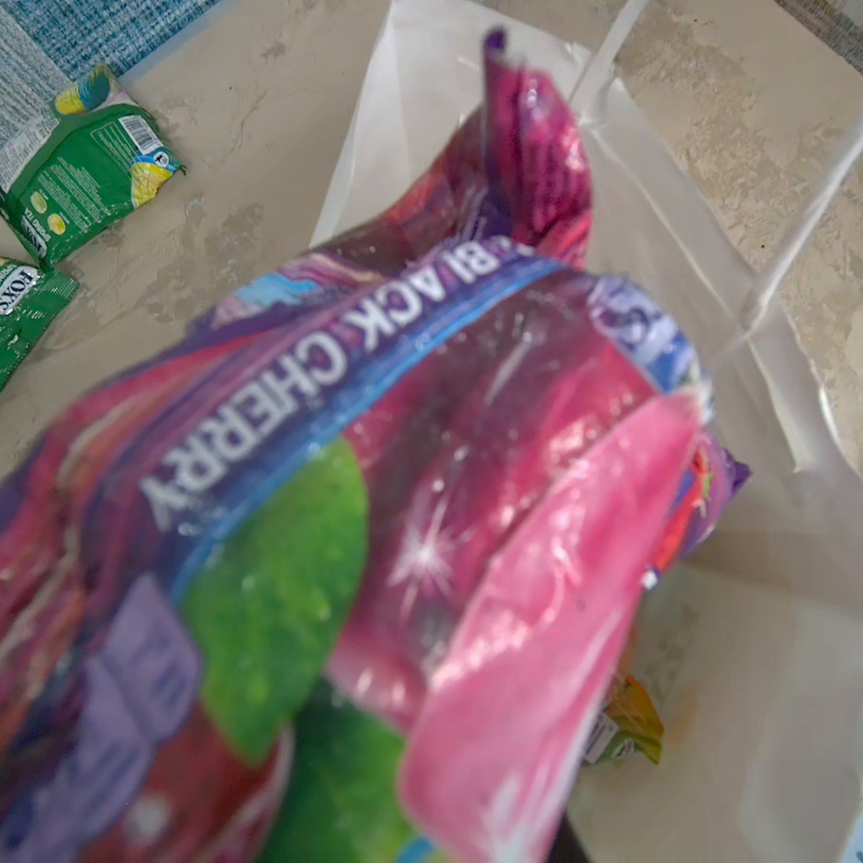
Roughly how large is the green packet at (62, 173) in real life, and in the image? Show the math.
True span ~ 14.8 cm
Edge pixels: (2, 215), (149, 115)
Span in the image = sqrt((149 - 2)**2 + (215 - 115)**2) = 178 px
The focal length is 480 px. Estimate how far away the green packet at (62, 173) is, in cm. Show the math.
Distance = focal length * true span / span in the image = 480 * 14.8 / 178 = 39.9 cm
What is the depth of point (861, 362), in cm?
37.1
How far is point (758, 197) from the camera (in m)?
0.401
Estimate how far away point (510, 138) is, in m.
0.081
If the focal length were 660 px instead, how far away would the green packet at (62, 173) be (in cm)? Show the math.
Distance = focal length * true span / span in the image = 660 * 14.8 / 178 = 54.9 cm
